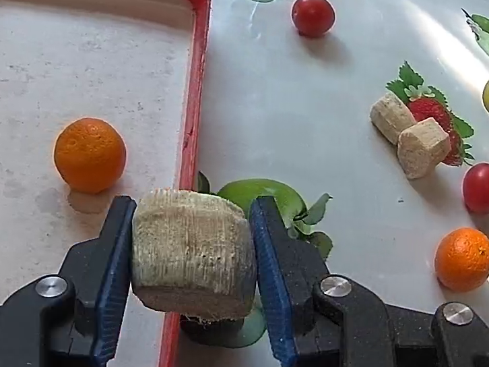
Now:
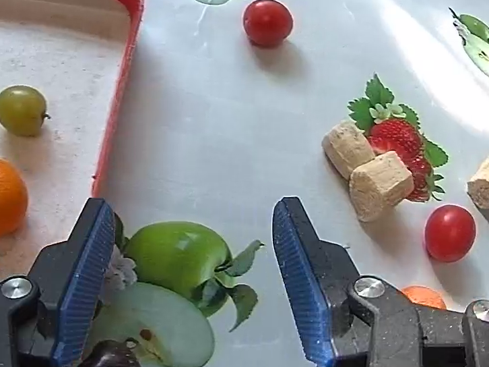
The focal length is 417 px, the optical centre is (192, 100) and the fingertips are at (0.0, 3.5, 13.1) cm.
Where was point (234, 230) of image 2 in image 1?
[305, 185]
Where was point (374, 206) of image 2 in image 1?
[420, 163]
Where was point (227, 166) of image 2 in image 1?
[292, 133]
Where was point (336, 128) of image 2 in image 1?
[382, 99]
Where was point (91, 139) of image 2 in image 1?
[172, 110]
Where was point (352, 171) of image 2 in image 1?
[400, 134]
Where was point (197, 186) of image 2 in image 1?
[268, 150]
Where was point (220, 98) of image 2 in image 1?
[278, 79]
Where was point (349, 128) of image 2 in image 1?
[393, 99]
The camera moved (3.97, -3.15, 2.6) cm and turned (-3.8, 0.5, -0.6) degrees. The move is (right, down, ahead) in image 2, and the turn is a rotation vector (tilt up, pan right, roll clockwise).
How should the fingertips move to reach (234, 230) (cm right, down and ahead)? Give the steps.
Same point in image 1: (305, 185)
Lens distortion: small
Corrected for the turn = (305, 185) rotated by (3.8, -0.5, 0.6) degrees = (299, 158)
Disparity in y = 158 - 230 = -72 px
Pixels from centre = 158 - 100 = 58 px
Depth = (focal length * move down - pixels from centre * move ahead) / disparity = (417 * (-3.15) - 58 * 2.6) / (-72) = (-1313.55 - 150.8) / (-72) = -1464.35 / (-72) = 20.3 cm
Right of the camera ~ 2.1 cm
Down from the camera ~ 6.6 cm
Offset = (right, down, depth) - fingertips = (2.1, 6.6, 20.3) - (0.0, 3.5, 13.1) = (2.1, 3.1, 7.2) cm
Would the fingertips close on that exact spot? no
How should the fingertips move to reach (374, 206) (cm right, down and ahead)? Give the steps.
Same point in image 1: (420, 163)
Lens distortion: large, but it has little effect on this depth
Corrected for the turn = (420, 163) rotated by (3.8, -0.5, 0.6) degrees = (413, 137)
Disparity in y = 137 - 206 = -69 px
Pixels from centre = 137 - 100 = 37 px
Depth = (focal length * move down - pixels from centre * move ahead) / disparity = (417 * (-3.15) - 37 * 2.6) / (-69) = (-1313.55 - 96.2) / (-69) = -1409.75 / (-69) = 20.4 cm
Right of the camera ~ 9.8 cm
Down from the camera ~ 5.7 cm
Offset = (right, down, depth) - fingertips = (9.8, 5.7, 20.4) - (0.0, 3.5, 13.1) = (9.8, 2.2, 7.3) cm
Would the fingertips close on that exact spot? no
